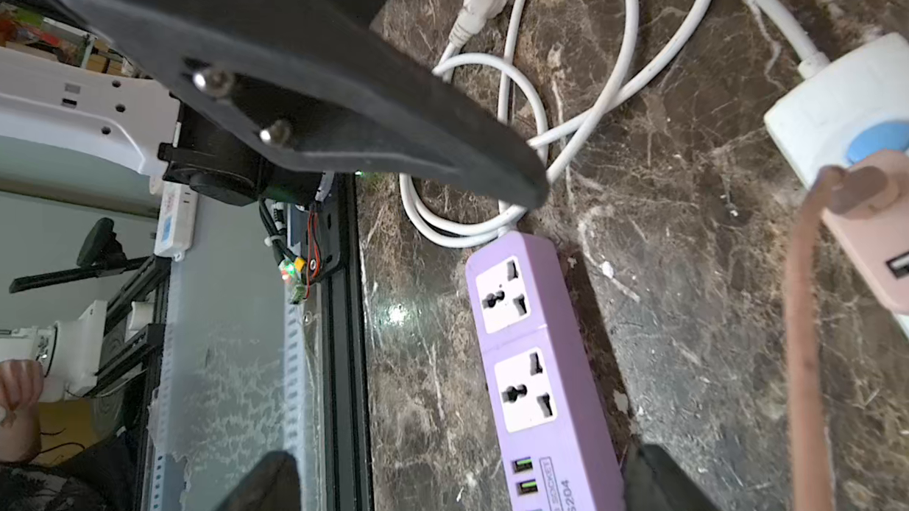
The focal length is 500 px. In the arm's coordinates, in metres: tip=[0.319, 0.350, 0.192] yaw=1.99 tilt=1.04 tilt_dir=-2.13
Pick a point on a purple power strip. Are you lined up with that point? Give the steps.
Purple power strip: at (553, 437)
Spot straight below the gripper: (735, 414)
Offset right in the picture ≈ -0.076 m
Offset up in the picture ≈ -0.012 m
Picture right, in the arm's axes = (cos(yaw), sin(yaw)) = (cos(1.99), sin(1.99)) = (-0.407, 0.913)
Picture up, in the arm's axes = (-sin(yaw), cos(yaw)) = (-0.913, -0.407)
Move = offset right · picture right + offset up · picture up = -0.076 · (-0.407, 0.913) + (-0.012) · (-0.913, -0.407) = (0.042, -0.065) m
Target = tip + move = (0.319, 0.350) + (0.042, -0.065) = (0.361, 0.285) m
Distance to move = √(0.042² + (-0.065)²) = 0.077 m
Lined up (within 0.02 m)? 0.077 ≥ 0.02, so no
